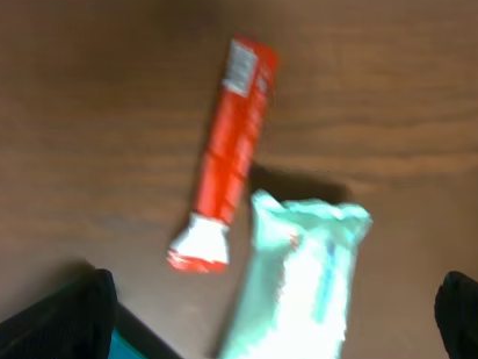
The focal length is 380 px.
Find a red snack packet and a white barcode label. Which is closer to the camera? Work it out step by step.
Red snack packet: pixel (197, 251), depth ≈ 22.4 cm
White barcode label: pixel (241, 59), depth ≈ 24.7 cm
Compare the depths: 22.4 < 24.7
Closer to the camera: red snack packet
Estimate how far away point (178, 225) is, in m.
0.23
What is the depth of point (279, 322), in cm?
21.7
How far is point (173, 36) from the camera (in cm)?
23.9
